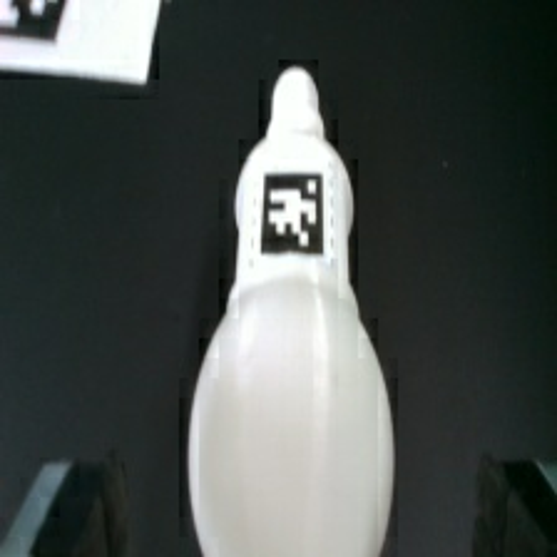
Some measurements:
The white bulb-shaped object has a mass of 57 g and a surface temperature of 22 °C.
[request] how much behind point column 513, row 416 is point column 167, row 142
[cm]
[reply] roughly 3.1 cm
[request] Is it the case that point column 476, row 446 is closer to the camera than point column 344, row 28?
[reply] yes
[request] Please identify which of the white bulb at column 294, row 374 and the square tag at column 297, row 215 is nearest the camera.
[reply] the white bulb
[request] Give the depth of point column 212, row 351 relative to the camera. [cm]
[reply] roughly 11.1 cm
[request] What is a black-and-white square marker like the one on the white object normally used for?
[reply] It lets a camera identify an object and work out its position and orientation.
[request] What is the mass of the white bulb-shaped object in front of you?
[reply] 57 g
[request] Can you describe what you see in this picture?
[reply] A glossy white bulb-shaped object with a black-and-white square marker on its neck lies on a dark surface, with part of another marker on white material at the top left and gripper fingers at the bottom corners.
